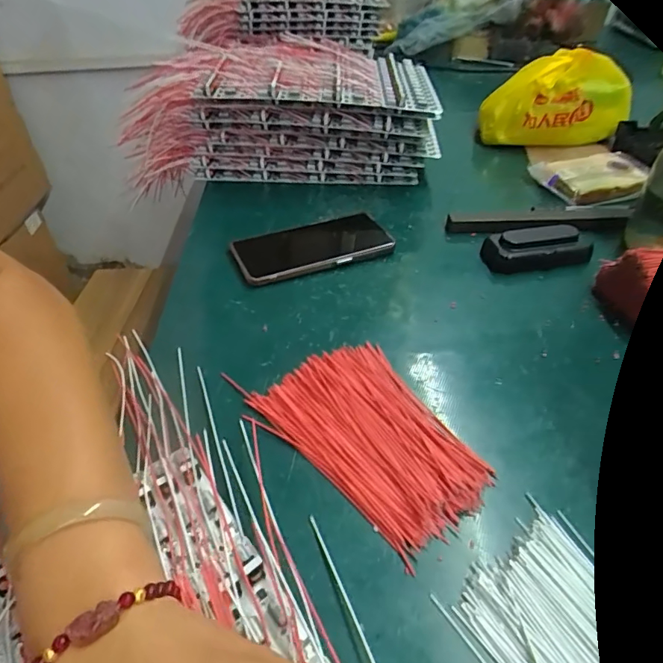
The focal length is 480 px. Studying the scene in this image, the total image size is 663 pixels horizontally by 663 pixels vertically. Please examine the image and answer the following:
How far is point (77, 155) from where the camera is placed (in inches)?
51.73

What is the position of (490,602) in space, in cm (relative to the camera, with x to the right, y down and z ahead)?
(8.5, 14.4, 25.5)

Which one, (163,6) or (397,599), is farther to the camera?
(163,6)

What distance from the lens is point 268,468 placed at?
1.036 ft

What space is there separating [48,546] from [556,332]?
387 mm

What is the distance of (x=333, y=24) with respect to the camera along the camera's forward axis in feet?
3.15

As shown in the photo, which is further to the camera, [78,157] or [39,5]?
[78,157]

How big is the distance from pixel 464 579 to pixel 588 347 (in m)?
0.23

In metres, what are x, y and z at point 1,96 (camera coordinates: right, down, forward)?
(-0.831, -0.592, 1.205)

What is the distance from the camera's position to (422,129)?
1.931 feet

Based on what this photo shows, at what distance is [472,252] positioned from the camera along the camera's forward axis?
51.4cm

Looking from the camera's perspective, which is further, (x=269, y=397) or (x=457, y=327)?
(x=457, y=327)

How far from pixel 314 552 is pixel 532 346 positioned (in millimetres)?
244

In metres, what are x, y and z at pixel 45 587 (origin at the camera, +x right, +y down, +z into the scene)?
(-0.119, 0.106, 0.198)

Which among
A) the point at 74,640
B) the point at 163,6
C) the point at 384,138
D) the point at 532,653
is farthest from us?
the point at 163,6

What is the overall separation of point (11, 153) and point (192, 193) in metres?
0.45

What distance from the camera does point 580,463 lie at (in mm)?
322

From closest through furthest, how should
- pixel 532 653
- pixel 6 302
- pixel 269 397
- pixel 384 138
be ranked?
pixel 532 653 → pixel 6 302 → pixel 269 397 → pixel 384 138

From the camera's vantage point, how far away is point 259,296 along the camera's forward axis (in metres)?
0.45

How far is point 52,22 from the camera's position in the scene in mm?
1133

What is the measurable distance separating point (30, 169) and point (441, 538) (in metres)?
1.40

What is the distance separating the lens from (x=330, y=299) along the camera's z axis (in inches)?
17.81

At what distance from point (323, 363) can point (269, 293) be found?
0.12 m
